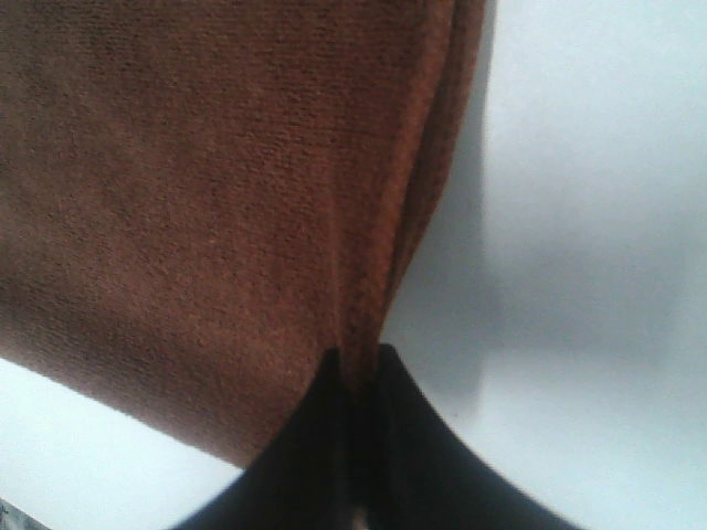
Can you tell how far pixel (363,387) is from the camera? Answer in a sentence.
From the viewpoint of this photo, pixel (363,387) is 10.2 cm away.
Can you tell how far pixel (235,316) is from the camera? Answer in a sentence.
From the viewpoint of this photo, pixel (235,316) is 15.3 cm away.
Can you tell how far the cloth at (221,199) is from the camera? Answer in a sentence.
From the viewpoint of this photo, the cloth at (221,199) is 14.3 cm away.
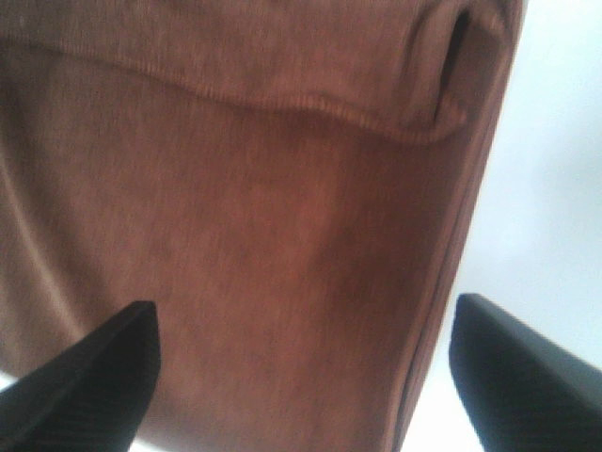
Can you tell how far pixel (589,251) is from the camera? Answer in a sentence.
From the viewpoint of this photo, pixel (589,251) is 19.1 cm away.
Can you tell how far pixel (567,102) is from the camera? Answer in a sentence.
From the viewpoint of this photo, pixel (567,102) is 19.3 cm away.
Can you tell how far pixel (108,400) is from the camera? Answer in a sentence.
From the viewpoint of this photo, pixel (108,400) is 9.2 cm away.
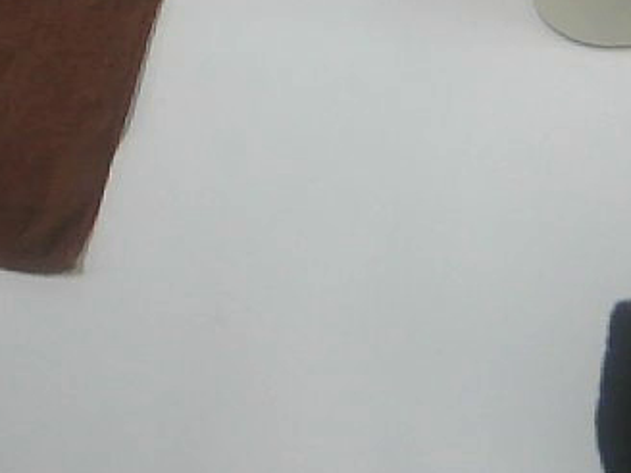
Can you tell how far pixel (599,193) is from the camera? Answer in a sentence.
From the viewpoint of this photo, pixel (599,193) is 43.4 cm away.
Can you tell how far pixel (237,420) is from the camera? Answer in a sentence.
From the viewpoint of this photo, pixel (237,420) is 37.3 cm away.
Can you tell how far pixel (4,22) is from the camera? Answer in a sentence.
From the viewpoint of this photo, pixel (4,22) is 46.9 cm away.
